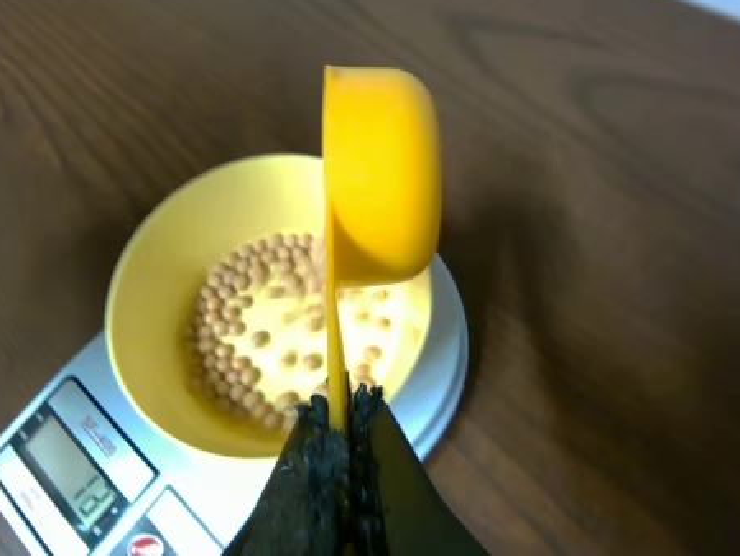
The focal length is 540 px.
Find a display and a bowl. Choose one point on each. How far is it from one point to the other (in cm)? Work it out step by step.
Display: pixel (87, 492), depth: about 23.0 cm
Bowl: pixel (255, 196), depth: about 22.6 cm
Difference across the image: about 14.7 cm
Depth difference = 23.0 - 22.6 = 0.4 cm
Distance = sqrt(difference across the image^2 + depth difference^2) = sqrt(14.7^2 + 0.4^2) = 14.7 cm
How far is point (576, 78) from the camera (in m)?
0.331
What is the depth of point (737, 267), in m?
0.266
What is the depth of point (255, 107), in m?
0.345
